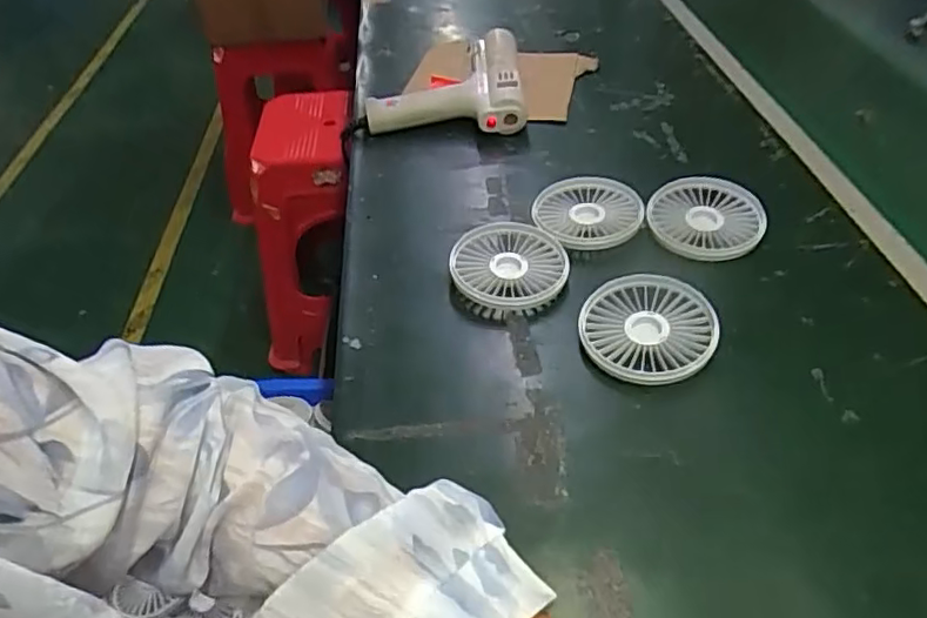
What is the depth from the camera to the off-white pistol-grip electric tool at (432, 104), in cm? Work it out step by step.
Edge pixels: (364, 102), (526, 102)
Actual span across the view ≈ 18.0 cm
Apparent span = 526 − 364 = 162 px
Focal length ≈ 690 px
Distance = focal length × actual span ÷ apparent span = 690 × 18.0 ÷ 162 = 76.7 cm
